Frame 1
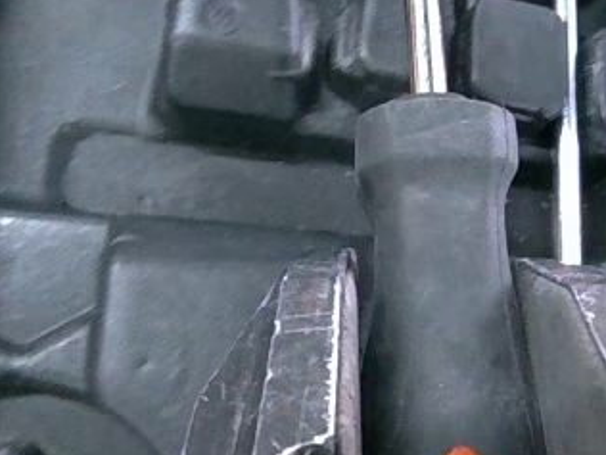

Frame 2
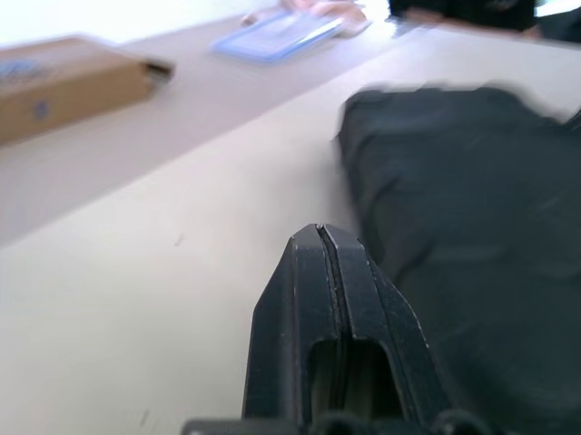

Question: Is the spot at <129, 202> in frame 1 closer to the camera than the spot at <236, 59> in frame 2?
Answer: Yes

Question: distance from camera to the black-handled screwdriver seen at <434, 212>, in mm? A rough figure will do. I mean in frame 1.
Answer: Approx. 91 mm

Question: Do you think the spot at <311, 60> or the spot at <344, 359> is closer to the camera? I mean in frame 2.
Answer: The spot at <344, 359>

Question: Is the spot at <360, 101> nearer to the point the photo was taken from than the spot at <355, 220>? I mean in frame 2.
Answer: No

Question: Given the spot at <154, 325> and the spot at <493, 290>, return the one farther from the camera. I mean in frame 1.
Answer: The spot at <154, 325>

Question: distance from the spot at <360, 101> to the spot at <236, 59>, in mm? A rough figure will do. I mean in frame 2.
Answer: Approx. 291 mm

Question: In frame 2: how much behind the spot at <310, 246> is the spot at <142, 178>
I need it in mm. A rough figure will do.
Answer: Approx. 184 mm

